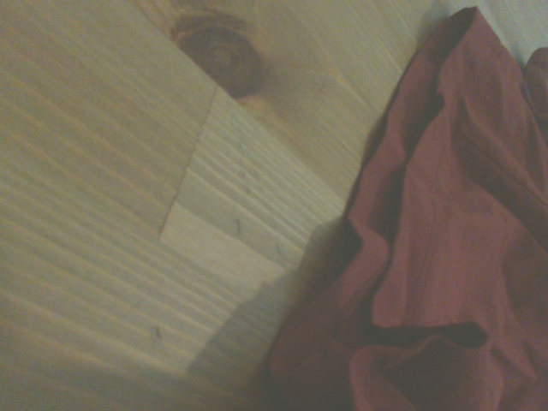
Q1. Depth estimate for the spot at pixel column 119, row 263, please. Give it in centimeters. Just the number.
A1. 14.8

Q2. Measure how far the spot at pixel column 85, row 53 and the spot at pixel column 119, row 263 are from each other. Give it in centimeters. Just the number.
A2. 6.0

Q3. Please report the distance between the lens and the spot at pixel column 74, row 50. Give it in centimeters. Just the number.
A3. 14.5

